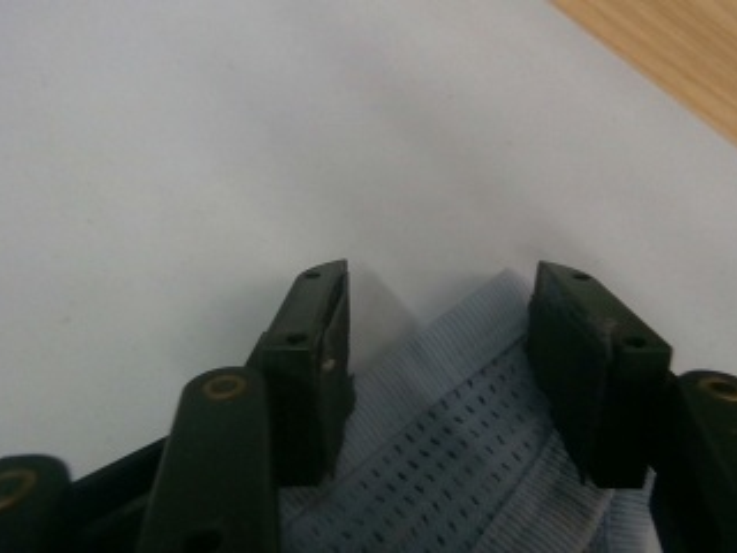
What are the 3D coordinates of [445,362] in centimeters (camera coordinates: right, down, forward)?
(1.5, 1.6, 9.4)

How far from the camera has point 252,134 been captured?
0.414 ft

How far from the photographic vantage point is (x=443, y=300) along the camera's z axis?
0.321ft

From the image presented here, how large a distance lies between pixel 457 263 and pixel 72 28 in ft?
0.385

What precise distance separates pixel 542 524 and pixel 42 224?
0.122 m

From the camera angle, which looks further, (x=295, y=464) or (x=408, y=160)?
(x=408, y=160)

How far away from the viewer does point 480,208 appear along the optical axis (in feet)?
0.404

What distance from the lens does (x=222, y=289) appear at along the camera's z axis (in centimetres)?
11.4

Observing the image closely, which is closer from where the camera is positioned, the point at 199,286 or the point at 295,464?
the point at 295,464

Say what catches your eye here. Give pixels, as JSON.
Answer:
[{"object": "mesh strap", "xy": [457, 425]}]

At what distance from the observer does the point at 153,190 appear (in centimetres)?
12.0

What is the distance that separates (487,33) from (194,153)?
3.43 inches

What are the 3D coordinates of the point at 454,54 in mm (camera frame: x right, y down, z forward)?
(24, -62, 137)

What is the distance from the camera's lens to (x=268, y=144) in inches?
4.95

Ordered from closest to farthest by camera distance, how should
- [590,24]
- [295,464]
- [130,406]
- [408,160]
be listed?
[295,464]
[130,406]
[408,160]
[590,24]

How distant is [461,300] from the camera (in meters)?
0.098

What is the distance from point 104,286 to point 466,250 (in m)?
0.081

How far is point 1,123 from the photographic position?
0.124 metres
